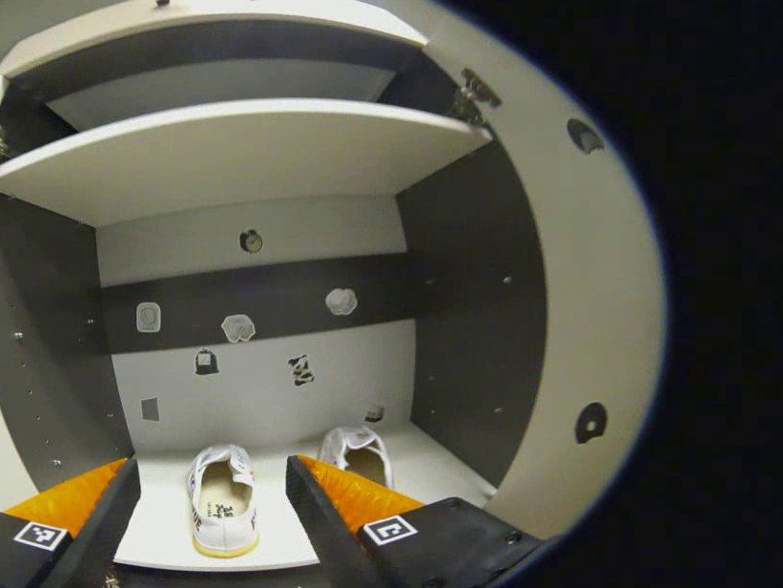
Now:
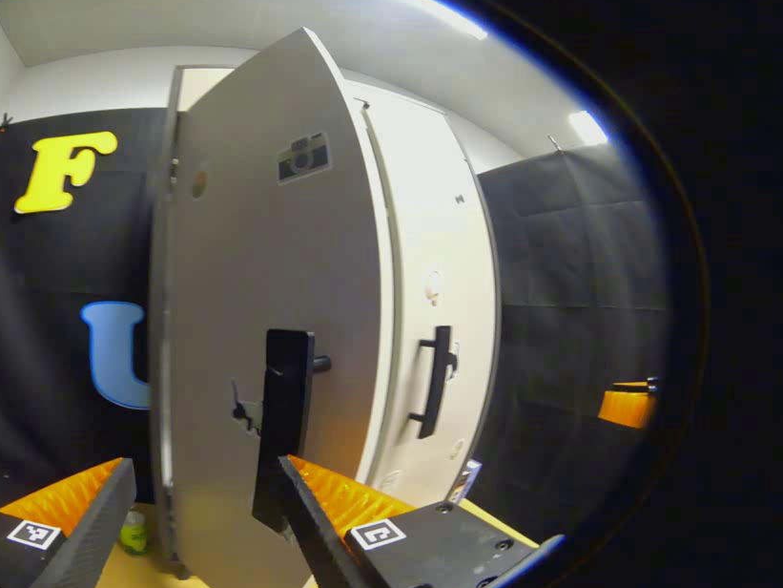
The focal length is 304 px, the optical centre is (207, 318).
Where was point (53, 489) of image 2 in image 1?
on the gripper
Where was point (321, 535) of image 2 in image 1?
on the gripper
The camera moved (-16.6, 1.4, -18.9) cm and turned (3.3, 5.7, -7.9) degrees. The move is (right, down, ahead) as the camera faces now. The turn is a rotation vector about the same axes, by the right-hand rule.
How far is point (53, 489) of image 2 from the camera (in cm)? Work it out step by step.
Same point in image 1: it moves with the camera, so can't triangulate
Depth ≈ 9.2 cm
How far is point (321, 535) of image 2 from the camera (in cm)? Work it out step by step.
Same point in image 1: it moves with the camera, so can't triangulate
Depth ≈ 6.8 cm
